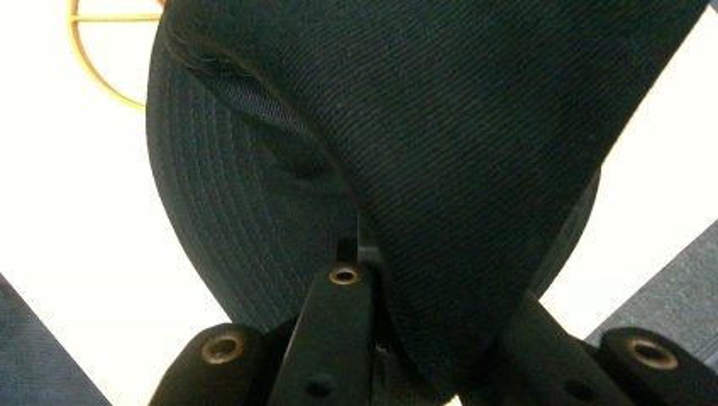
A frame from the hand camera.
the point at 21,44 depth from viewpoint (m) = 0.29
foreground pick, the point at 646,296 vs the point at 109,61 = point at 109,61
viewer distance to the point at 151,268 (m) = 0.29
the point at 21,44 → the point at 646,296 length (m) = 1.41
the point at 117,119 z distance from camera (m) = 0.29
